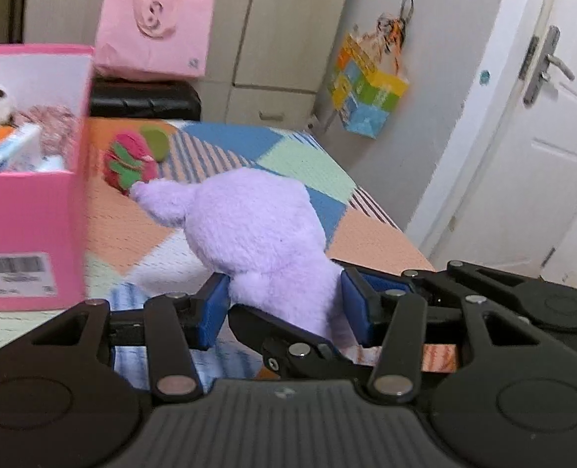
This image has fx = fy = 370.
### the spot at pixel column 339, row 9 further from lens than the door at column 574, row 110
Yes.

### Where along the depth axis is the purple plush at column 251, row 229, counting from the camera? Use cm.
15.1 centimetres.

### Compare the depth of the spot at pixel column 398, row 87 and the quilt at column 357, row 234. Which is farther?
The spot at pixel column 398, row 87.

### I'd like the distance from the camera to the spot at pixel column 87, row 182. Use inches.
13.1 inches.

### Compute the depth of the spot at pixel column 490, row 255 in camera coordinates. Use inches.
46.0 inches.

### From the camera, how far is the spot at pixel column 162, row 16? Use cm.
83.9 centimetres.

